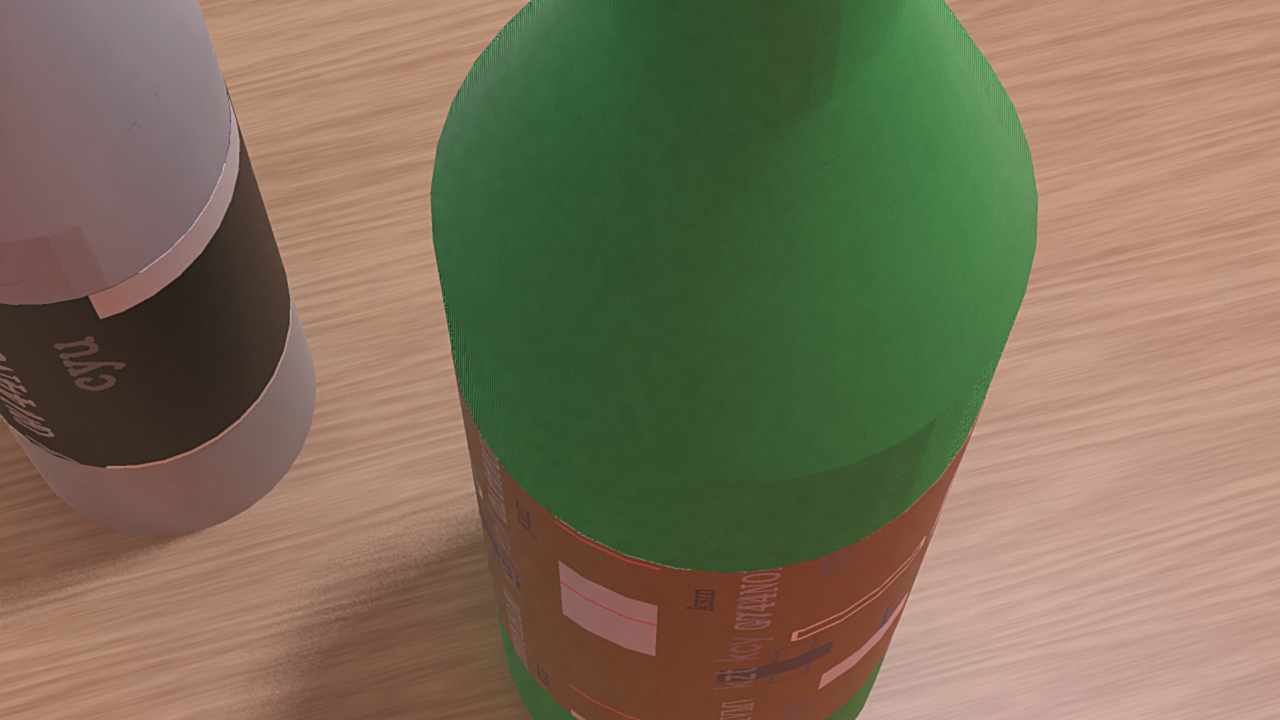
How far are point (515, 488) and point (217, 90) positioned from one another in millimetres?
89

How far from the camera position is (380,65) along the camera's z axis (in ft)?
1.691

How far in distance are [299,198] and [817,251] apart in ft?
0.860

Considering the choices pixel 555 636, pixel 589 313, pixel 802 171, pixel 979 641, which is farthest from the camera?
pixel 979 641

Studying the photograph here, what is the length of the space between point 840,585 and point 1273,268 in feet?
0.658

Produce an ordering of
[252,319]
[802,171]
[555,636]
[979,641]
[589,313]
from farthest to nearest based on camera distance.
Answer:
1. [979,641]
2. [252,319]
3. [555,636]
4. [589,313]
5. [802,171]

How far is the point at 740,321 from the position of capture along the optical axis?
26.4cm

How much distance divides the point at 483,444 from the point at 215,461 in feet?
0.447

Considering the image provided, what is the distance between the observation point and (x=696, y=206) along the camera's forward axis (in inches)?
9.98

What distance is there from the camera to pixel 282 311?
43.9 centimetres

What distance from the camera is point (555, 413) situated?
28.4cm

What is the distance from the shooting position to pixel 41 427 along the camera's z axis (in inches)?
16.67

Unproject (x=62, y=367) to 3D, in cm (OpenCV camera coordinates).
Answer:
(-9.5, 0.1, 39.2)

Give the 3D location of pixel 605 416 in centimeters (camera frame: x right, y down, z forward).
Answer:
(-0.4, 0.7, 28.0)

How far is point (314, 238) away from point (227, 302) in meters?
0.098

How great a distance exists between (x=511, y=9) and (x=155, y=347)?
15.6 cm

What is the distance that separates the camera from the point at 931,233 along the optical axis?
0.876ft

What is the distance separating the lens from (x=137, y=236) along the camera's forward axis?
36.1cm

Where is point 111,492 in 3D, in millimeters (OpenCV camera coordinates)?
(-100, 25, 451)

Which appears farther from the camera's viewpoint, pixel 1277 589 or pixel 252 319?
pixel 1277 589

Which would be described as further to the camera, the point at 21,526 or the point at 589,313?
the point at 21,526

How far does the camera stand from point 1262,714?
1.516 feet

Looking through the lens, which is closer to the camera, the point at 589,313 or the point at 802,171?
the point at 802,171
